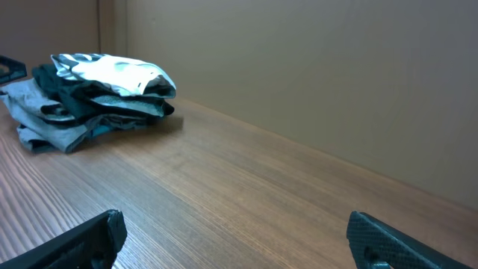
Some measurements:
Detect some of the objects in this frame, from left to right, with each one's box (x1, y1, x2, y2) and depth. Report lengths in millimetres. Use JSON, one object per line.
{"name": "gray folded cloth", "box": [0, 78, 146, 152], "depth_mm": 453}
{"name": "black folded cloth", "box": [32, 64, 176, 124], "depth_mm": 473}
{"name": "white patterned cloth", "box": [51, 53, 176, 96], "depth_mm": 527}

